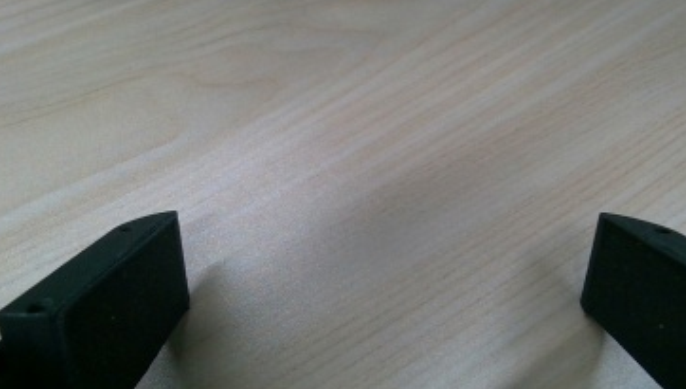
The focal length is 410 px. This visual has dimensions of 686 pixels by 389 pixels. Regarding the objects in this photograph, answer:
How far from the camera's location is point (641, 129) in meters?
0.138

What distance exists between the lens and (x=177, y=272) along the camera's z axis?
8.6 cm

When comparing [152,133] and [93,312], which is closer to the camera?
[93,312]

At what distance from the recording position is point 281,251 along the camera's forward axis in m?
0.117

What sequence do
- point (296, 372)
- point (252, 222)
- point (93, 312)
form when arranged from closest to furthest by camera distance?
point (93, 312)
point (296, 372)
point (252, 222)

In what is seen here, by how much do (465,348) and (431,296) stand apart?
0.015 meters

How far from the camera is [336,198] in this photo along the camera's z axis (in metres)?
0.125

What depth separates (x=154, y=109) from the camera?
0.466 ft

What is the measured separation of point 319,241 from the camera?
11.8 cm

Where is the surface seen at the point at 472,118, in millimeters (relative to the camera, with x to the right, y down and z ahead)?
(44, -26, 140)

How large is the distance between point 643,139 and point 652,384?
0.258ft

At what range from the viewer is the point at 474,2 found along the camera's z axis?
17.0 centimetres

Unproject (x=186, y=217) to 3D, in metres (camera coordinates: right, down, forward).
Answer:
(-0.046, 0.007, 0.122)

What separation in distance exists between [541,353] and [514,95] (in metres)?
0.087

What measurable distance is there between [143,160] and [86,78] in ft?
0.148

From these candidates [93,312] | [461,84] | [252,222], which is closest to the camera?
[93,312]

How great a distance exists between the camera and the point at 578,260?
115 millimetres

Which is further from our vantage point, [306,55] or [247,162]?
[306,55]

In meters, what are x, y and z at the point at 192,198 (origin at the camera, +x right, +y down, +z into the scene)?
(-0.046, 0.001, 0.125)

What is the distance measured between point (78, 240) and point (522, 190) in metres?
0.132

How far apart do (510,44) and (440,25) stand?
0.028 m

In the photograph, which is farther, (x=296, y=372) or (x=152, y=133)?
(x=152, y=133)

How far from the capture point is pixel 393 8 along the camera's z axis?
0.168 m
